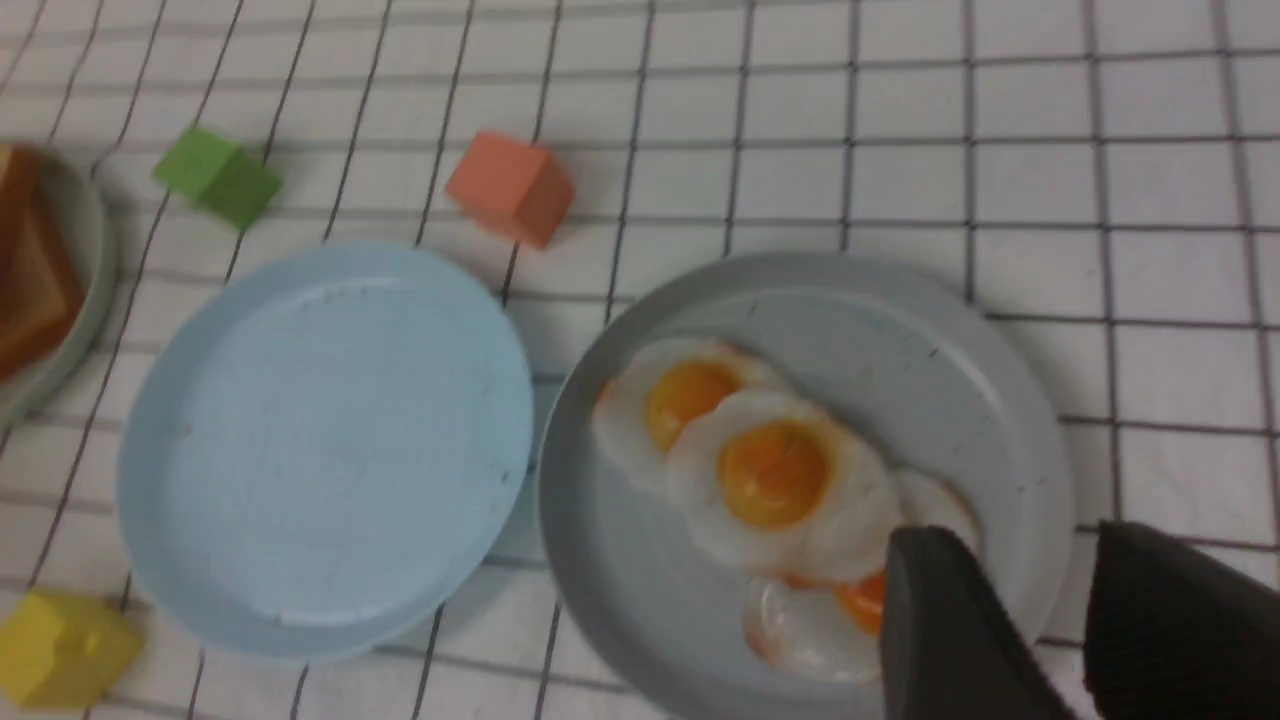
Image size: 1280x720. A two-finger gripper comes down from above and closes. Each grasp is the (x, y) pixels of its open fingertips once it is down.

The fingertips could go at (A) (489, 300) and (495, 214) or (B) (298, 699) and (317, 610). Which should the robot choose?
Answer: B

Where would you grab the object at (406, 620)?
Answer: [[336, 314], [355, 230]]

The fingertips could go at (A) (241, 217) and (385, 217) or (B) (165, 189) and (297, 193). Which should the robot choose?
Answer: B

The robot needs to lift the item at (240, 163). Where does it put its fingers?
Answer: [[205, 232], [262, 156]]

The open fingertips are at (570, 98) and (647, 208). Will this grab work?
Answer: No

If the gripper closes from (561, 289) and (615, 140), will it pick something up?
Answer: No

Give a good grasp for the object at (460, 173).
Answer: [[491, 272], [546, 140]]

